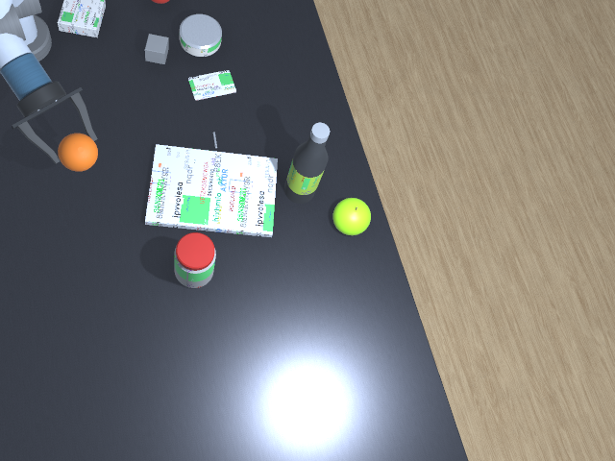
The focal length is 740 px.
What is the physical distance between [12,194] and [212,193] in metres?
0.357

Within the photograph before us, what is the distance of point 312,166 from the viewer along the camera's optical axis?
1.281m

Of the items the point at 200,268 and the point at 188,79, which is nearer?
the point at 200,268

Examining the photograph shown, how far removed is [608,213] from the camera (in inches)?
102.73

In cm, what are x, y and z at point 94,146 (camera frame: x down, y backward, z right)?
(-14.3, -125.7, -36.2)

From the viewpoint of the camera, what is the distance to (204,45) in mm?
1472

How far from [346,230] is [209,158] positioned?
293mm

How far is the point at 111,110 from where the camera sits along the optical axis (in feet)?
4.673

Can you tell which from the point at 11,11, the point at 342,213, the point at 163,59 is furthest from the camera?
the point at 163,59

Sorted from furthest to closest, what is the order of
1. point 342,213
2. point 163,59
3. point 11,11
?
point 163,59, point 342,213, point 11,11

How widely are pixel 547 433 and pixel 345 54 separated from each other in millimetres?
1459

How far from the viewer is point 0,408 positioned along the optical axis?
1.193 meters

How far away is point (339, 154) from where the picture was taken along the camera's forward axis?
1471 millimetres

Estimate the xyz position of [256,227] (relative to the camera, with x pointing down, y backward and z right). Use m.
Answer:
(-0.006, -1.368, -0.095)

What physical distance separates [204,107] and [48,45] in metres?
0.320

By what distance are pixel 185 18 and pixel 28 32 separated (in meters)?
0.303

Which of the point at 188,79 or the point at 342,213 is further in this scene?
the point at 188,79

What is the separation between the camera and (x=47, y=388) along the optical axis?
1217 millimetres

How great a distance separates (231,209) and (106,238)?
0.231m

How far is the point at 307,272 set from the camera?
1367 millimetres

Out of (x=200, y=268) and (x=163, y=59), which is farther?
(x=163, y=59)

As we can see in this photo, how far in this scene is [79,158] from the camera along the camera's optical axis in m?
1.238

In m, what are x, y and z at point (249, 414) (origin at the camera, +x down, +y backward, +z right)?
(0.313, -1.254, -0.099)
